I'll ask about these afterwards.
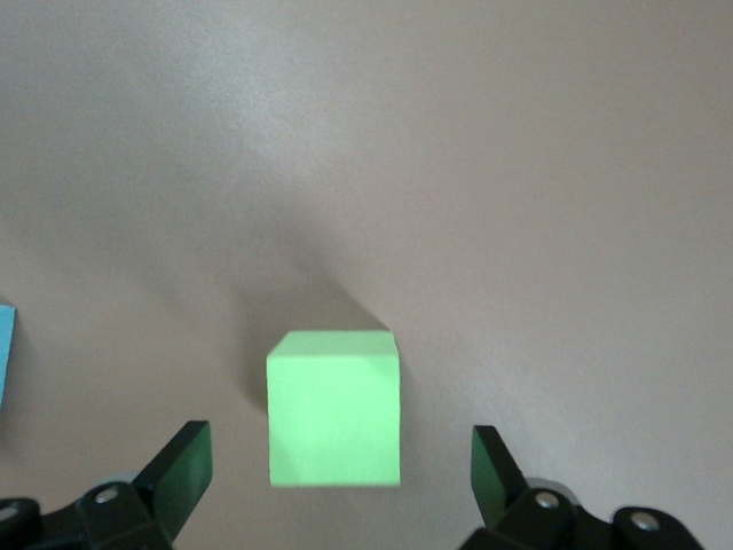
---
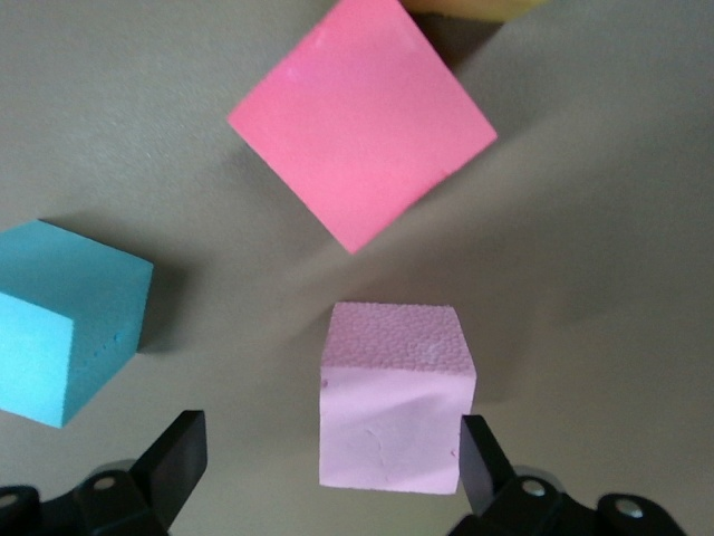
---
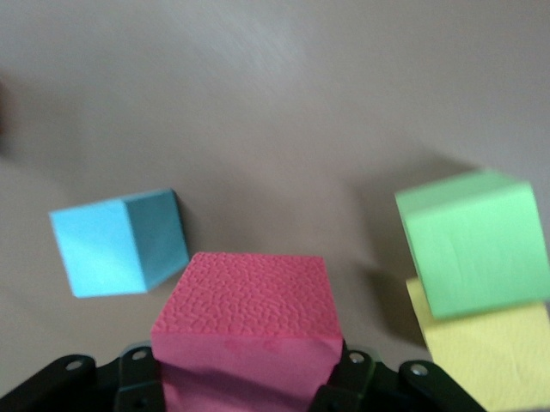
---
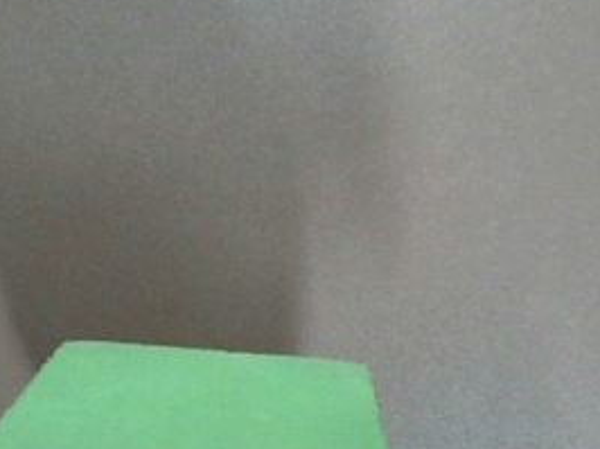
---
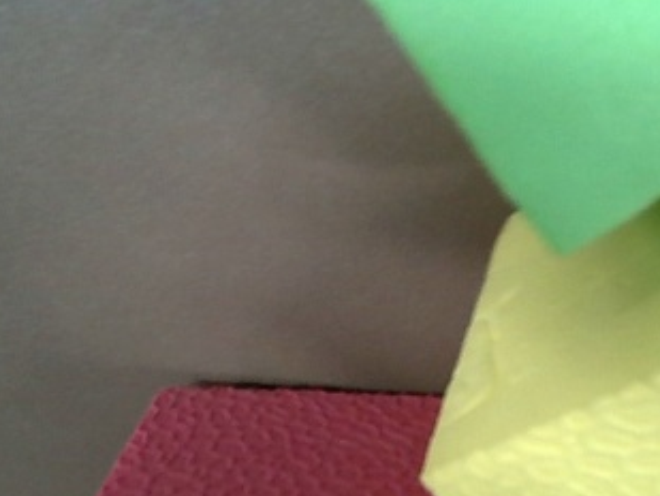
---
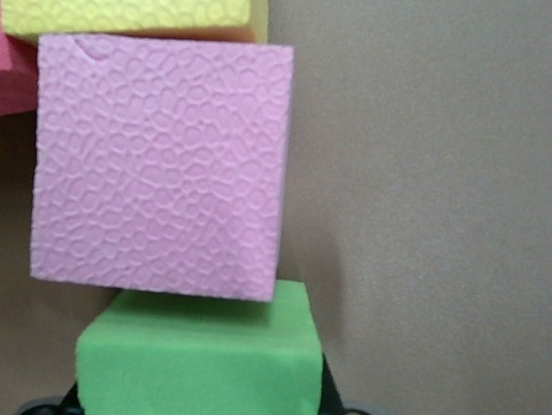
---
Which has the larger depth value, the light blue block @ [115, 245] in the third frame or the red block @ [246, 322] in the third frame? the light blue block
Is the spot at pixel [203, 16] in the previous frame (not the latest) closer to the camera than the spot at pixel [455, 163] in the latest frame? yep
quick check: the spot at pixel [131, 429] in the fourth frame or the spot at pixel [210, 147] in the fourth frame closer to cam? the spot at pixel [131, 429] in the fourth frame
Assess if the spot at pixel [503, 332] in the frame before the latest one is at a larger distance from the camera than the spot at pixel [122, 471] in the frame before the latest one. nope
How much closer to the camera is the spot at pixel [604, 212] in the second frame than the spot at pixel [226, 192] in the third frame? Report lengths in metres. 0.06 meters
